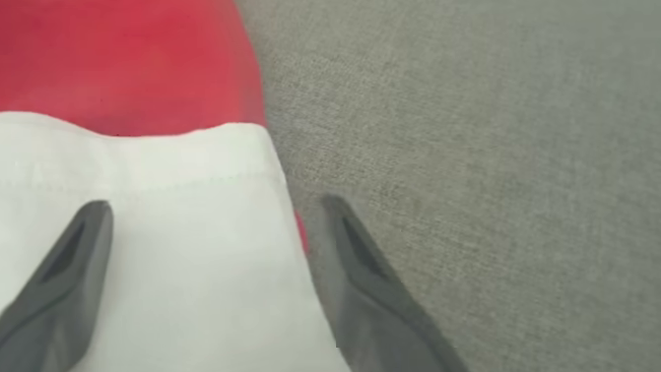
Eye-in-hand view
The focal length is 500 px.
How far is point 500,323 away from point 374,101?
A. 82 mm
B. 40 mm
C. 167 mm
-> A.
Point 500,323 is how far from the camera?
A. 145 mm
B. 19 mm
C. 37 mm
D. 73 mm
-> A.
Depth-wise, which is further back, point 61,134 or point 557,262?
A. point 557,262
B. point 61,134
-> A.
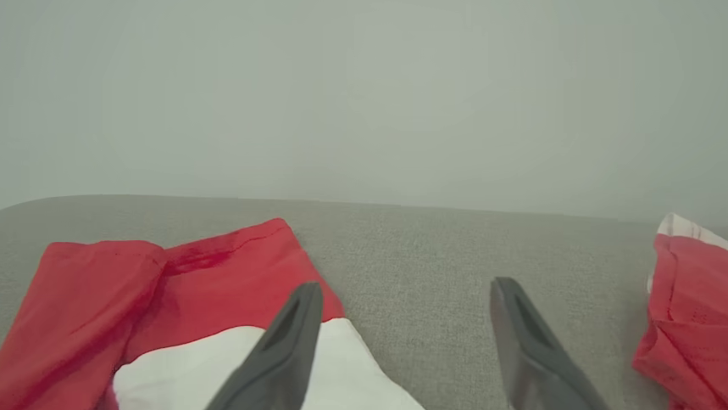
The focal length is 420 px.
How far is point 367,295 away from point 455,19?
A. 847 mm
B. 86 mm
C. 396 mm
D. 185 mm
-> C.
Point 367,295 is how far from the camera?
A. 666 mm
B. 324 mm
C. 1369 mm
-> B.
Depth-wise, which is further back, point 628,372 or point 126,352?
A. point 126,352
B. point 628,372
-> A.
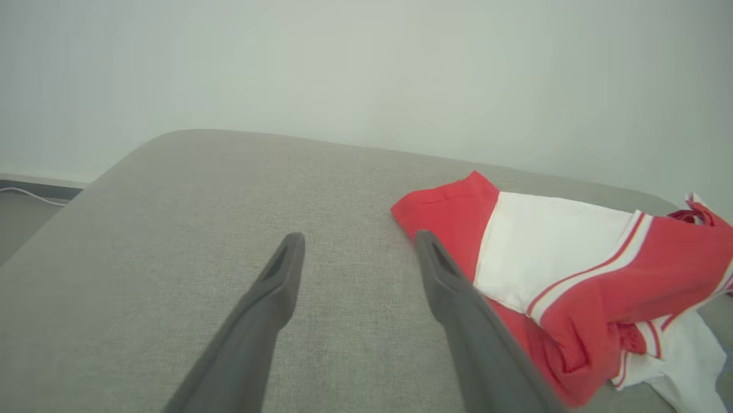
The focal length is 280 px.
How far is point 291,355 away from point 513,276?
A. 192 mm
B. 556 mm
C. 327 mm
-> A.
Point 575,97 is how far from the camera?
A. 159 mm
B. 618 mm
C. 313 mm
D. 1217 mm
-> B.
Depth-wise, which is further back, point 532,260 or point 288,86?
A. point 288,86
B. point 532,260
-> A.
